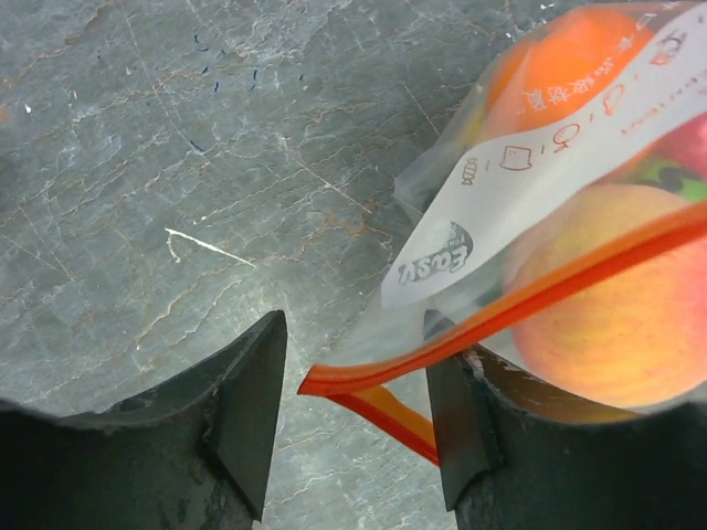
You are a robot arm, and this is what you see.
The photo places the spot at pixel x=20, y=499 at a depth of 3.8 cm.
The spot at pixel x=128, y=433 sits 5.0 cm from the camera.
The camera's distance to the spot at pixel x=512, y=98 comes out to 16.5 cm.
